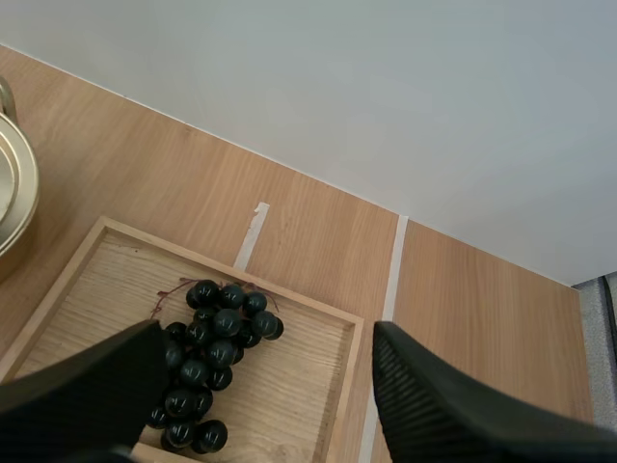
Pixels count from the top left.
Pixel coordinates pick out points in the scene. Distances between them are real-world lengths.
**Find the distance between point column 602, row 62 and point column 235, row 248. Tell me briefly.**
Straight line: 33.1 cm.

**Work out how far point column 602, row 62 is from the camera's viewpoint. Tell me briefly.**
Point column 602, row 62 sits about 25.4 cm away.

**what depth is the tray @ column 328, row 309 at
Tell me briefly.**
Depth: 35.7 cm.

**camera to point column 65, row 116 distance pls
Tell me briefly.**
It's roughly 38.3 cm from the lens.

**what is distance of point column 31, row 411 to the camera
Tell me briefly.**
Roughly 6.2 cm from the viewpoint.

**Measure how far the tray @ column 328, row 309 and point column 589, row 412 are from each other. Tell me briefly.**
roughly 34.0 cm

